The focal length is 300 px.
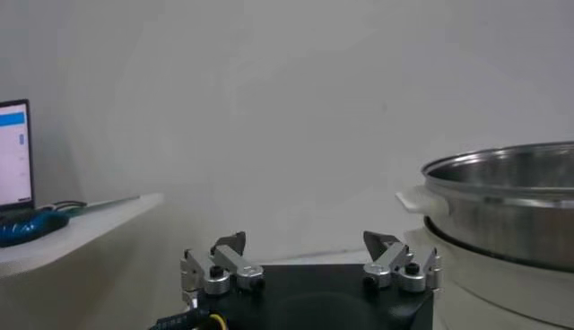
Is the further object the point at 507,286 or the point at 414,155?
the point at 414,155

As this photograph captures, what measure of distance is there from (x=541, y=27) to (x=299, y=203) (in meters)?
0.636

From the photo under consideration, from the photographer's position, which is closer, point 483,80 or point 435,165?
point 435,165

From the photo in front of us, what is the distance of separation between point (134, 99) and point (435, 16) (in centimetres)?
69.7

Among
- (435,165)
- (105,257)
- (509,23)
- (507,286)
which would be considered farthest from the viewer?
(105,257)

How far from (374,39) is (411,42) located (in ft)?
0.261

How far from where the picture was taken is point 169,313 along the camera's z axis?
0.754 metres

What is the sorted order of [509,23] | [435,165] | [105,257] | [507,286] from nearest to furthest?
[507,286]
[435,165]
[509,23]
[105,257]

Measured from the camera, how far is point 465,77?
0.636 metres

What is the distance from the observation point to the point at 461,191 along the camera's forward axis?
1.005ft

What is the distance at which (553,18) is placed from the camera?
0.610 meters

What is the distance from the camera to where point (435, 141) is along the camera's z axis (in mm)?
656

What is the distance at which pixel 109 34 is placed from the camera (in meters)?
0.667

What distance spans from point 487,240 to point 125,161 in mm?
728

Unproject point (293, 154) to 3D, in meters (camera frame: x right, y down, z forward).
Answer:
(0.009, -0.030, 0.680)

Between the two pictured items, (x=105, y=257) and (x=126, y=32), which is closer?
(x=126, y=32)

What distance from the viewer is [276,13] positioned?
64.3cm

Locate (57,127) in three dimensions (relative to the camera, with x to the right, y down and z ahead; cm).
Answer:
(-56.0, -9.6, 70.3)

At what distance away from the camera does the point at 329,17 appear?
0.639 meters

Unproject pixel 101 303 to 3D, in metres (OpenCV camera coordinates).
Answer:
(-0.492, 0.354, 0.762)

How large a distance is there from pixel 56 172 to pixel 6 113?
0.164 metres

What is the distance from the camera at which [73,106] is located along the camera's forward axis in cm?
69.4

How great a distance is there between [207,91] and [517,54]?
67.8 centimetres
